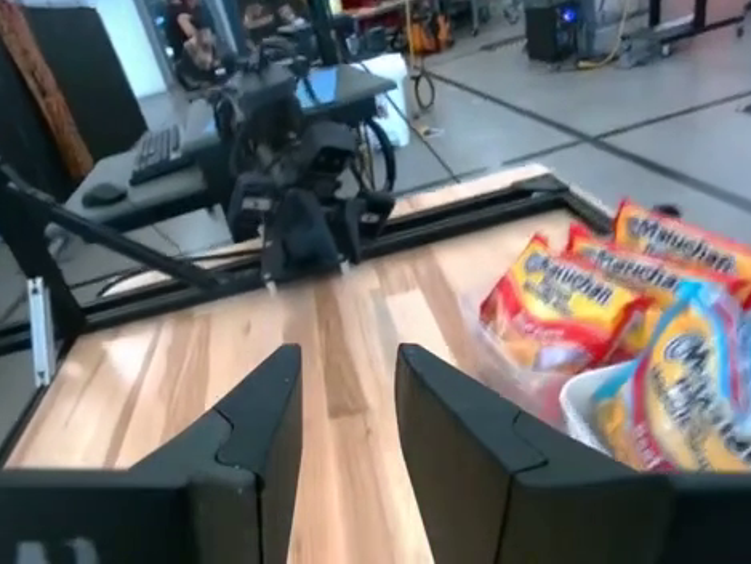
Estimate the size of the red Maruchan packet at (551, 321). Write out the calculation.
Actual span: about 9.8 cm
Edges: (519, 365), (591, 268)
Span in pixels = sqrt((591 - 519)^2 + (365 - 268)^2) = 121 px
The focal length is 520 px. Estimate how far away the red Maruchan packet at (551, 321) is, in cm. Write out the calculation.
Depth = focal length * actual span / span in pixels = 520 * 9.8 / 121 = 42.1 cm
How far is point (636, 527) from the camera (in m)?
0.04
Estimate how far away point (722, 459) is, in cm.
23.5
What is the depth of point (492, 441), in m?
0.07
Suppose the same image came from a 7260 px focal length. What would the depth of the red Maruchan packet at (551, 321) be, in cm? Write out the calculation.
Depth = focal length * actual span / span in pixels = 7260 * 9.8 / 121 = 588.0 cm
